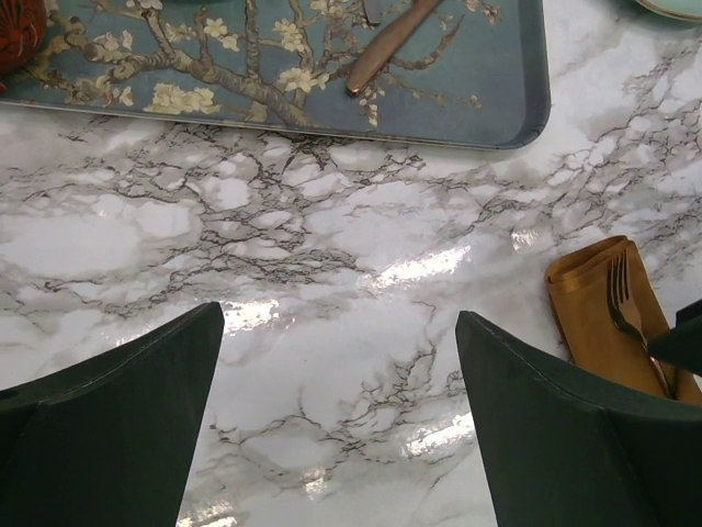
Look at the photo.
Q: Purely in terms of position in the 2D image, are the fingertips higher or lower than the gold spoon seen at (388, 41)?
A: lower
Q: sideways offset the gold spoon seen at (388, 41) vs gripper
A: right 3.2 centimetres
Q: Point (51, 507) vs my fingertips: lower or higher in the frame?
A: lower
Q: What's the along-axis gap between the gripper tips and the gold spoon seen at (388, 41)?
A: 24.5 centimetres
